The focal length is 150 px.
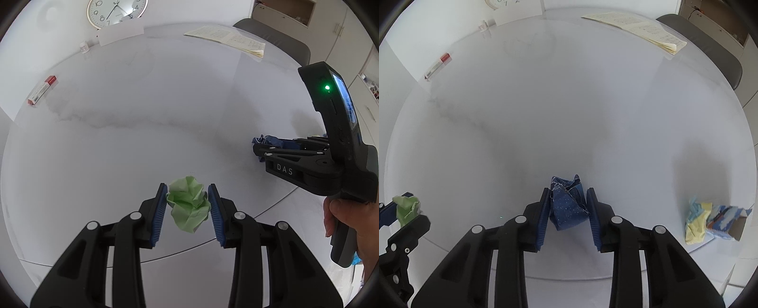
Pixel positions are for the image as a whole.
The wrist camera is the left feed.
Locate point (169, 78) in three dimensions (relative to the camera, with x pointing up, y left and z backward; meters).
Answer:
(0.162, 0.038, -0.283)

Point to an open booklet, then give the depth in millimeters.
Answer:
(227,39), 415 millimeters

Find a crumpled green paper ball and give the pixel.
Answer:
[188,204]

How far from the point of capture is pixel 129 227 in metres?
0.066

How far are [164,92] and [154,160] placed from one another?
14.2 centimetres

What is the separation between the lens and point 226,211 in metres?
0.083

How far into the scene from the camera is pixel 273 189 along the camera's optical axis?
0.190 meters

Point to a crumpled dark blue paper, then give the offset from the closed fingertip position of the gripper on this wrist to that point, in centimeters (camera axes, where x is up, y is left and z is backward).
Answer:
[267,140], offset (5.5, -11.5, -5.3)

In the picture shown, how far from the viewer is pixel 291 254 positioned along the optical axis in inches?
1.67

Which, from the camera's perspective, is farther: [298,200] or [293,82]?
[293,82]

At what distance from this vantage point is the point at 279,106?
0.875 ft

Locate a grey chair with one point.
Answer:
(284, 40)

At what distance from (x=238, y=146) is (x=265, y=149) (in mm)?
61

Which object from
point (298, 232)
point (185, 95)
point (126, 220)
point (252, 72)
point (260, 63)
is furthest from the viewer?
point (260, 63)

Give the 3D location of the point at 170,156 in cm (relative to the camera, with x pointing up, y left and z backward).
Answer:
(-0.2, 2.3, -20.8)

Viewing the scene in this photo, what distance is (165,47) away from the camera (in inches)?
14.09

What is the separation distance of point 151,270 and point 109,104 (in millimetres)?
294

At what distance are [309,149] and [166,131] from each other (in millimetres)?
212

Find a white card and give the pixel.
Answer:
(121, 34)

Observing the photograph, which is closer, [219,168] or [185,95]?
[219,168]

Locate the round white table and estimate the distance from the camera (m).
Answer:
(142, 118), 0.235 m

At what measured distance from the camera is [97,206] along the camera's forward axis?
0.171 metres

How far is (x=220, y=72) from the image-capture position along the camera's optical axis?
302mm
